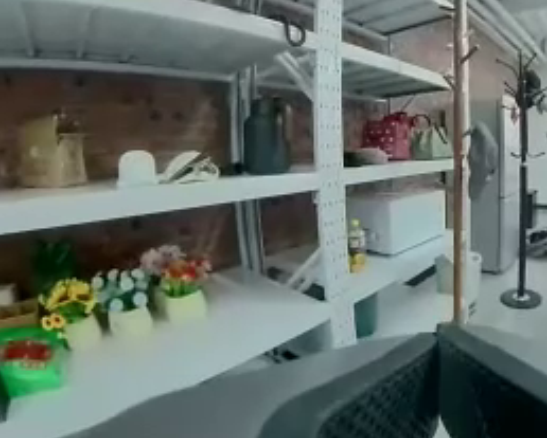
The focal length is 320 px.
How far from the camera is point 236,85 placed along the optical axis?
138.2 cm

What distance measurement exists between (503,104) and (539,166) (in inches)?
120.16

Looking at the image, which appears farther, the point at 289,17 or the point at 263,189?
the point at 289,17

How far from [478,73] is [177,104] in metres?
3.021

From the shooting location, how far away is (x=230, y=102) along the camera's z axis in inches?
56.36

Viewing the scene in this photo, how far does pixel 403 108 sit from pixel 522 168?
36.33 inches

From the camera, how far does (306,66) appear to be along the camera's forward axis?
1.127m

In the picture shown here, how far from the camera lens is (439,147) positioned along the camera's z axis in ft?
4.488

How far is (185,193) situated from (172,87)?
0.753 meters

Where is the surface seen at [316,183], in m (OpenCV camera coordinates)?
(0.123, -0.106, 0.965)

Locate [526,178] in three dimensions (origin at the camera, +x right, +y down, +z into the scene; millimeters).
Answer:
(1521, -227, 1530)

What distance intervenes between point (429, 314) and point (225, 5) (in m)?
1.848

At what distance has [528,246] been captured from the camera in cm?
226.5

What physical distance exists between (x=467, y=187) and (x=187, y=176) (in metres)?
0.915

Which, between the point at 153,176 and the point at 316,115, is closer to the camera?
the point at 153,176

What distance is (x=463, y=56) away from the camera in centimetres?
91.0

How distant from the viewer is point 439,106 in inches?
91.01

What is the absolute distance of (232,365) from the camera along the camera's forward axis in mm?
885

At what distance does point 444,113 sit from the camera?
2343 millimetres

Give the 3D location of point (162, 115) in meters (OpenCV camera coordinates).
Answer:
(-0.460, -0.392, 1.340)

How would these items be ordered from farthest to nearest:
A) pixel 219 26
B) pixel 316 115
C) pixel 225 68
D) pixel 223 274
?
pixel 223 274
pixel 225 68
pixel 316 115
pixel 219 26

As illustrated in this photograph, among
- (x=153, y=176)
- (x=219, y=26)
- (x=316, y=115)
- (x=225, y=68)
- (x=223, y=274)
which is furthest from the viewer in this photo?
(x=223, y=274)

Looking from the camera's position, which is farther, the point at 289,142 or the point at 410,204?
the point at 410,204
